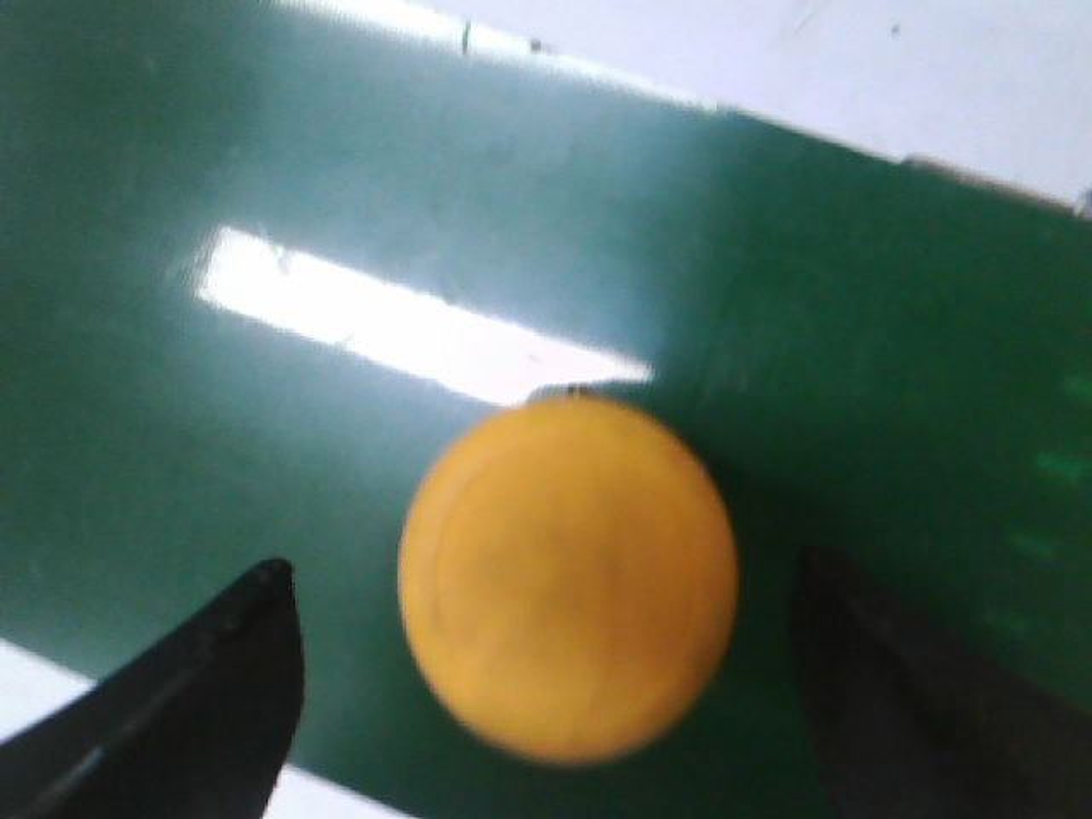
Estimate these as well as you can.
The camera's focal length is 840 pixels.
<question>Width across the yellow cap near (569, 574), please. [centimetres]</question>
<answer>4.9</answer>
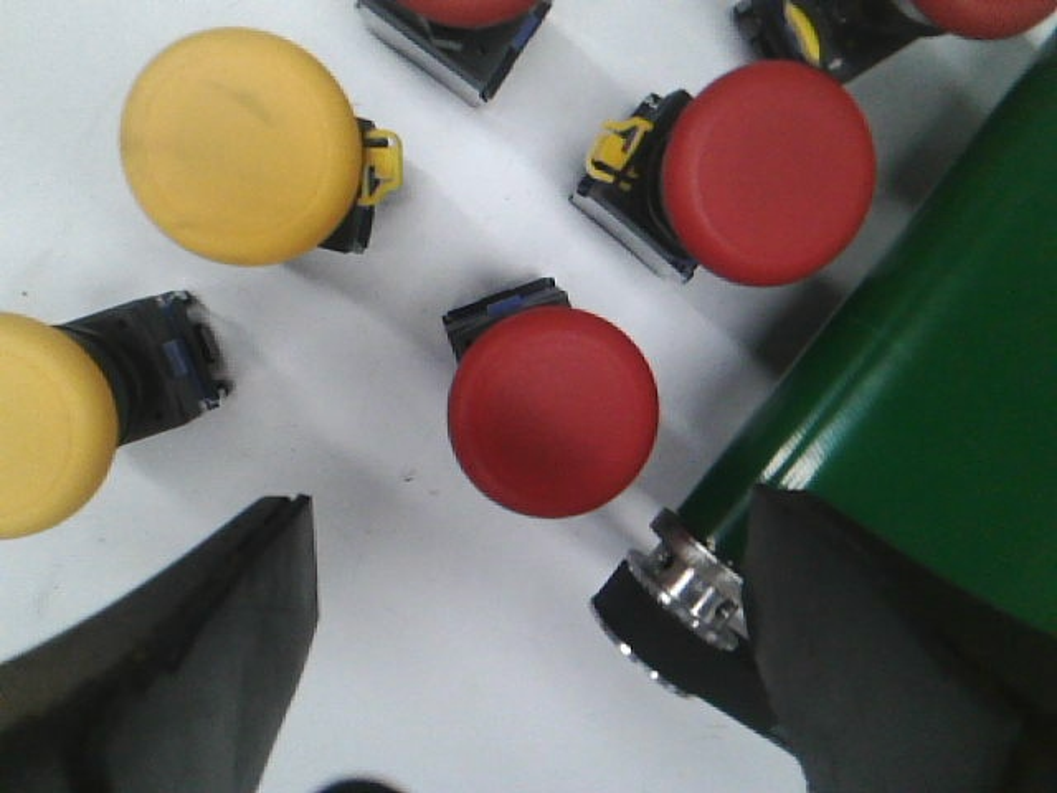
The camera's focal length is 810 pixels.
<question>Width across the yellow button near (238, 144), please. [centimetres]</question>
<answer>3.8</answer>
